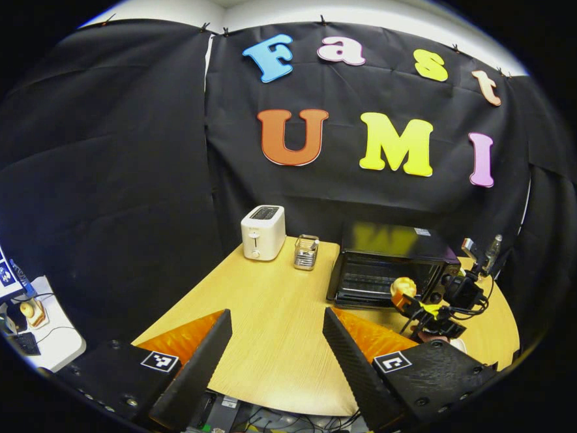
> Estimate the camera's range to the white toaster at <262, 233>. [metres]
It's roughly 0.622 metres from the lens.
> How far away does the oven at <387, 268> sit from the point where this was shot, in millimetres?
Approximately 533 millimetres.
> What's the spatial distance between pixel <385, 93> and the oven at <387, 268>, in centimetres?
Roughly 77.0 centimetres.
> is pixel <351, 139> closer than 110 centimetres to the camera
Yes.
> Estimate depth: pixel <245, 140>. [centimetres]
Around 81.7 centimetres.
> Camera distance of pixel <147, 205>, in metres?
It's roughly 0.600 metres from the lens.
